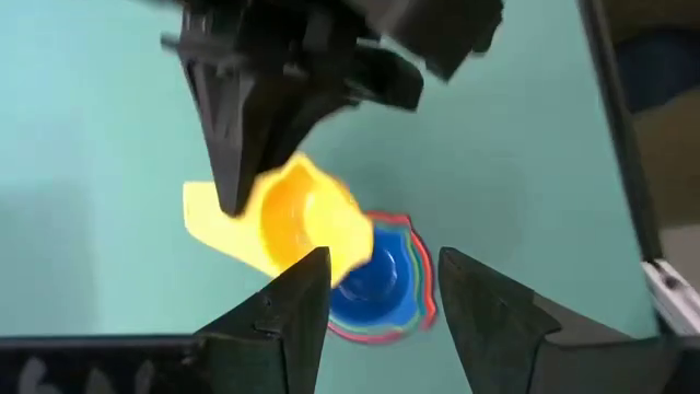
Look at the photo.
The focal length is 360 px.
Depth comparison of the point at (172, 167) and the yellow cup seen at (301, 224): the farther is the point at (172, 167).
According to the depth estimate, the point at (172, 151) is 11.7 inches from the camera.
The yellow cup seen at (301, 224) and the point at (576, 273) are 8.7 inches apart.
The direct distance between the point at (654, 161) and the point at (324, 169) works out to 10.1 inches.
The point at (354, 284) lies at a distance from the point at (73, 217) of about 10.0 inches.
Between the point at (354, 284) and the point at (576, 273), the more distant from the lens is the point at (576, 273).
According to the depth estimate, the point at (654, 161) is 10.7 inches from the camera.
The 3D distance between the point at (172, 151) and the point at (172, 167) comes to 0.6 inches.
